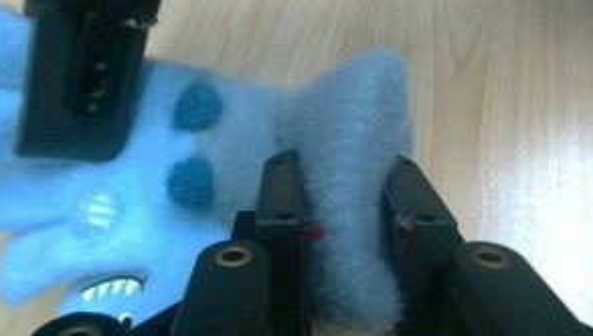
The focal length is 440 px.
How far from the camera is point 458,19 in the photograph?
22.7cm

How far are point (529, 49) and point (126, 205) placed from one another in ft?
0.646

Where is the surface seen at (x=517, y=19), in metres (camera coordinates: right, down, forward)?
(0.110, -0.074, 0.220)

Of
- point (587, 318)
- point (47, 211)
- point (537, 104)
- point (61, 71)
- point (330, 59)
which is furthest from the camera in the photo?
point (330, 59)

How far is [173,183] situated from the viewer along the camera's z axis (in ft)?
0.335

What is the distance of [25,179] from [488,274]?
12.9cm

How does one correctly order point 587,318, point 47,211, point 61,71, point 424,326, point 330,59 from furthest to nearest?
1. point 330,59
2. point 587,318
3. point 47,211
4. point 61,71
5. point 424,326

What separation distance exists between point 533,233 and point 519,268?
0.403ft

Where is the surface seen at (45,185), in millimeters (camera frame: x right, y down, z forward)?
(-75, 5, 131)

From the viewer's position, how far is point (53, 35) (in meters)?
0.096

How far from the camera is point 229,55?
0.246 metres

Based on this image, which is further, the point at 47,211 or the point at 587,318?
the point at 587,318

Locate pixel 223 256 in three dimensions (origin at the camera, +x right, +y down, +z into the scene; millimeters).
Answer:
(-11, 14, 69)

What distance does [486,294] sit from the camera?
61 mm

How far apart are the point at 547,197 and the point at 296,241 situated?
0.484ft

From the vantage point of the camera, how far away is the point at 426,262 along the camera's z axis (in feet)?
0.243

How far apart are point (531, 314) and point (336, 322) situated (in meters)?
0.035

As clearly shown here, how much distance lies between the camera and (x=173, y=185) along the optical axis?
0.102 metres

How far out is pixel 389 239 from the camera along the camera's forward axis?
0.082m

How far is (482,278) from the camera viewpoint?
6.4 centimetres

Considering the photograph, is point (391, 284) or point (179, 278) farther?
point (179, 278)

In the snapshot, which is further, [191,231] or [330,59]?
[330,59]
